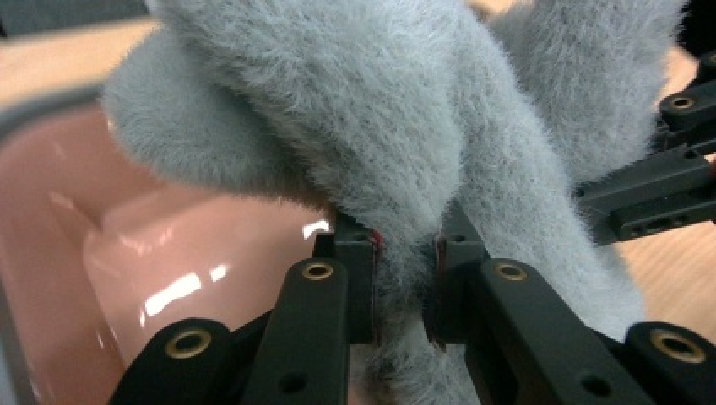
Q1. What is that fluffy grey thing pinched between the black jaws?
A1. It looks like a soft plush toy.

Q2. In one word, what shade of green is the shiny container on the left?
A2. Pink

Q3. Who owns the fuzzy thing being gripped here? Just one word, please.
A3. Unknown

Q4. Camera-to-spot at (x=416, y=226) range? Tell me briefly.
A4. Approximately 80mm.

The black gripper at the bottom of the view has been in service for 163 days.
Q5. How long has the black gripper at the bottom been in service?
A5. 163 days

Q6. Which is closer to the camera if you compare the pink tray seen at (x=103, y=253) and the spot seen at (x=406, y=178)? Answer in a sentence.
A6. The nearer one is the spot seen at (x=406, y=178).

Q7. Tell which is farther away: the spot at (x=27, y=53) or the spot at (x=409, y=385). Answer in a sentence.
A7. The spot at (x=27, y=53) is further.

